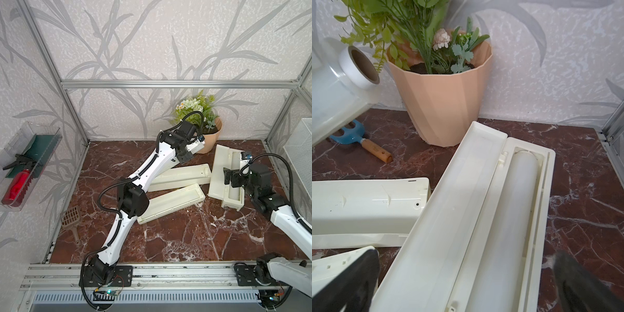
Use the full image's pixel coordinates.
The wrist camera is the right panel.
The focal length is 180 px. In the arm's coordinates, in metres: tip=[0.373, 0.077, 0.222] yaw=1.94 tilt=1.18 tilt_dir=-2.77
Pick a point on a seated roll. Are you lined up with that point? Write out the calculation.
Seated roll: pixel (514, 216)
Where the gripper would land if it went straight down: (466, 291)
Offset right in the image ≈ 0.073 m
Offset up in the image ≈ 0.090 m
Image right, in the arm's axes = (cos(yaw), sin(yaw)) = (cos(1.94), sin(1.94)) = (-0.361, 0.933)
Image up, in the arm's axes = (-sin(yaw), cos(yaw)) = (-0.933, -0.361)
Move = offset right · image right + offset up · image up = 0.073 · (-0.361, 0.933) + 0.090 · (-0.933, -0.361) = (-0.110, 0.036) m
Goal = tip + move = (0.373, 0.077) + (-0.110, 0.036) = (0.263, 0.113) m
Length of the move = √((-0.110)² + 0.036²) = 0.116 m
Lined up (within 0.02 m)? 0.116 ≥ 0.02, so no
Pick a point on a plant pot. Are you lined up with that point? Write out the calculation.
Plant pot: pixel (443, 102)
Where the gripper would land if it went straight down: (466, 291)
Offset right in the image ≈ -0.040 m
Offset up in the image ≈ 0.248 m
Image right, in the arm's axes = (cos(yaw), sin(yaw)) = (cos(1.94), sin(1.94)) = (-0.361, 0.933)
Image up, in the arm's axes = (-sin(yaw), cos(yaw)) = (-0.933, -0.361)
Move = offset right · image right + offset up · image up = -0.040 · (-0.361, 0.933) + 0.248 · (-0.933, -0.361) = (-0.217, -0.127) m
Goal = tip + move = (0.373, 0.077) + (-0.217, -0.127) = (0.156, -0.050) m
Length of the move = √((-0.217)² + (-0.127)²) = 0.251 m
Lined up (within 0.02 m)? 0.251 ≥ 0.02, so no
